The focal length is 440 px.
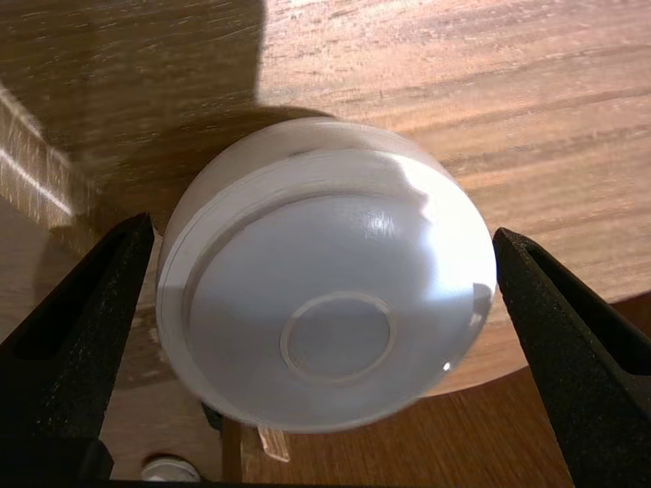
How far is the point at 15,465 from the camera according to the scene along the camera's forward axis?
0.053 meters

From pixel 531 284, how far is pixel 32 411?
0.101 m

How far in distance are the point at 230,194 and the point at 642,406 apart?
78 millimetres

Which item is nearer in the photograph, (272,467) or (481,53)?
(481,53)

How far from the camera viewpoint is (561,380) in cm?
9.3

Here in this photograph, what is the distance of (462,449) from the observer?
1.036 feet

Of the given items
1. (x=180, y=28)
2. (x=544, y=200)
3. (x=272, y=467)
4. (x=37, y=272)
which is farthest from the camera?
(x=37, y=272)

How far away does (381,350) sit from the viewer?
0.101 metres

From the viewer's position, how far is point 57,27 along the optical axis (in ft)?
0.355

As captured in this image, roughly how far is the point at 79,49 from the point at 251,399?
0.101m

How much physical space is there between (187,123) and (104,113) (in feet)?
0.076

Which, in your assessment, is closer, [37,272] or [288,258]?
[288,258]

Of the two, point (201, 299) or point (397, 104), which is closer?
point (201, 299)

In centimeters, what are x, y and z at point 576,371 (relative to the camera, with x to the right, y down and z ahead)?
(4.8, 2.4, 8.8)

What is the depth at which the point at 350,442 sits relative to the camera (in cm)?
30.9

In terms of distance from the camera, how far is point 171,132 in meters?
0.127

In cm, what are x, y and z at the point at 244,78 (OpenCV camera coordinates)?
(-2.3, -4.7, 12.3)

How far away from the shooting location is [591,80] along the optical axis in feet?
0.466

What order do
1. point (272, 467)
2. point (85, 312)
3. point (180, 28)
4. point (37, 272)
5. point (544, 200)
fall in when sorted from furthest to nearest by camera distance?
point (37, 272) → point (272, 467) → point (544, 200) → point (180, 28) → point (85, 312)

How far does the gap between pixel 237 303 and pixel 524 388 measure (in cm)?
33.3

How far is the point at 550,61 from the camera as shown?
5.36 inches

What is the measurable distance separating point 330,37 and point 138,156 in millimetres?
65

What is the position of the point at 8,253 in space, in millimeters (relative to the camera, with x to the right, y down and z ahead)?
(-611, 19, 792)
